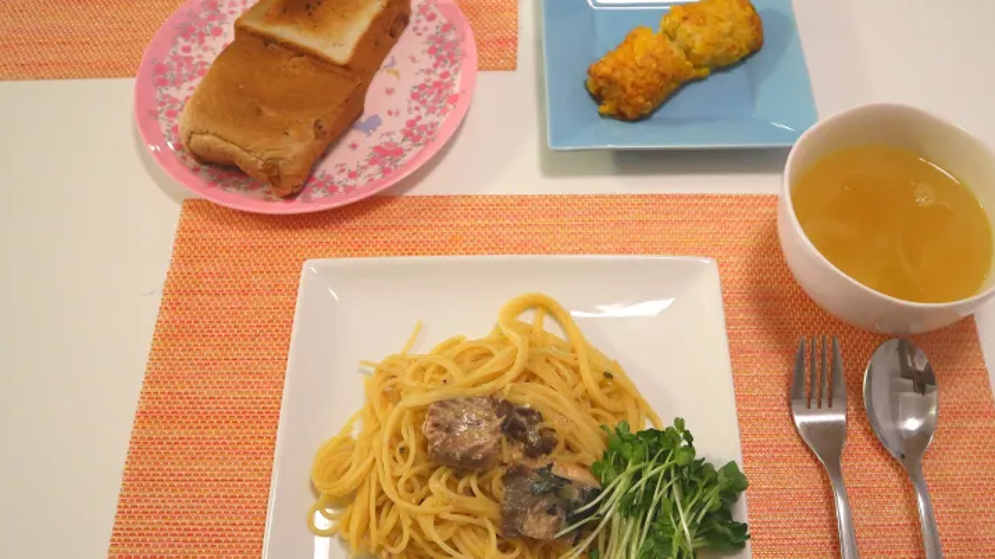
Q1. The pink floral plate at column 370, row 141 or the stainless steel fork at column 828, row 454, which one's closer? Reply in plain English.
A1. Comparing the stainless steel fork at column 828, row 454 with the pink floral plate at column 370, row 141, the nearer to the camera is the stainless steel fork.

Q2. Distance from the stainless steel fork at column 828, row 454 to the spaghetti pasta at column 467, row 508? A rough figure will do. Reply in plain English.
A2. The spaghetti pasta at column 467, row 508 and the stainless steel fork at column 828, row 454 are 179 mm apart.

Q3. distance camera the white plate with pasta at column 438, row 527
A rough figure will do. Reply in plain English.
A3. The white plate with pasta at column 438, row 527 is at a depth of 456 mm.

